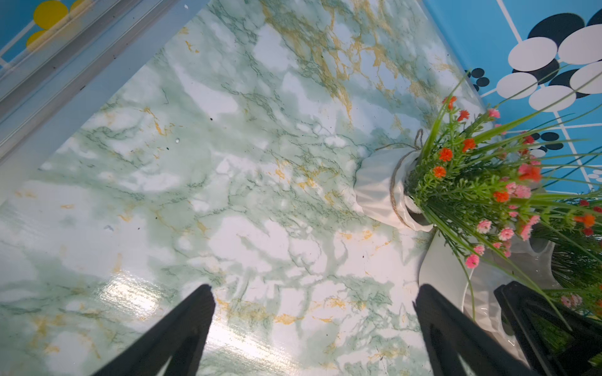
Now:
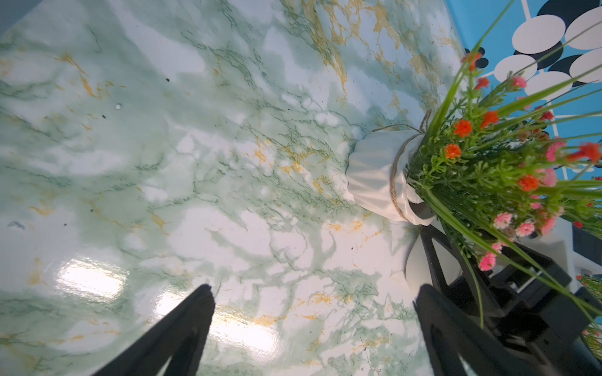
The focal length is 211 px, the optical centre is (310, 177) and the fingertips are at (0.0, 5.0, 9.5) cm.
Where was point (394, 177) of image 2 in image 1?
[393, 188]
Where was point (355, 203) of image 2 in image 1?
[364, 214]
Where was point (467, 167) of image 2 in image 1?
[453, 183]
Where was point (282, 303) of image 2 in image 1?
[300, 304]
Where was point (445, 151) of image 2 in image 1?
[433, 171]
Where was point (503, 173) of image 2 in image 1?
[477, 188]
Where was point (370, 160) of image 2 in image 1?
[373, 174]
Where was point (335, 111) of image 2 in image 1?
[342, 134]
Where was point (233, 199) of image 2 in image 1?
[258, 210]
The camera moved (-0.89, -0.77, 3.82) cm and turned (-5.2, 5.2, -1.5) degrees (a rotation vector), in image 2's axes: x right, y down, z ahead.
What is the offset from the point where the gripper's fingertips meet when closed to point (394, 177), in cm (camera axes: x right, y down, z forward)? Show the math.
Match in image 1: (393, 188)
Lens distortion: small
Without the rotation = (393, 188) rotated by (5.2, -5.2, 1.5) degrees = (371, 171)
Shift in x = 371 − 394 = -23 px
Pixels from centre = 371 − 310 = 61 px
Depth = (focal length × move right − pixels from centre × move ahead) ÷ shift = (211 × (-0.89) − 61 × 3.82) ÷ (-23) = (-187.79 − 233.02) ÷ (-23) = -420.81 ÷ (-23) = 18.3 cm
Right of the camera = (x − centre x) × depth ÷ focal length = (394 − 310) × 18.3 ÷ 211 = 7.3 cm
Down from the camera = (y − centre y) × depth ÷ focal length = (177 − 177) × 18.3 ÷ 211 = 0.0 cm
Offset = (right, down, depth) − fingertips = (7.3, 0.0, 18.3) − (0.0, 5.0, 9.5) = (7.3, -5.0, 8.8) cm
Between the fingers? no
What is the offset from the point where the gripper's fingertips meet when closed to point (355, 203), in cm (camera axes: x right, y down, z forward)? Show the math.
Match in image 1: (364, 214)
Lens distortion: small
Without the rotation = (364, 214) rotated by (5.2, -5.2, 1.5) degrees = (343, 195)
Shift in x = 343 − 355 = -12 px
Pixels from centre = 343 − 310 = 33 px
Depth = (focal length × move right − pixels from centre × move ahead) ÷ shift = (211 × (-0.89) − 33 × 3.82) ÷ (-12) = (-187.79 − 126.06) ÷ (-12) = -313.85 ÷ (-12) = 26.2 cm
Right of the camera ≈ 5.6 cm
Down from the camera ≈ 3.0 cm
Offset = (right, down, depth) − fingertips = (5.6, 3.0, 26.2) − (0.0, 5.0, 9.5) = (5.6, -2.0, 16.7) cm
Between the fingers? no
